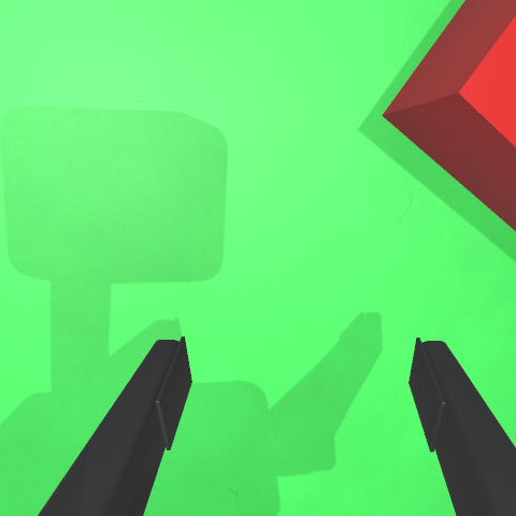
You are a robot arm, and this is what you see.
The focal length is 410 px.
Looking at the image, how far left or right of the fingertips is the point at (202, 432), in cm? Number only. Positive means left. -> 3.1
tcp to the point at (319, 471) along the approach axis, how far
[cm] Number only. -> 0.9
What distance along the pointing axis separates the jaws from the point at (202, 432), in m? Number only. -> 0.008
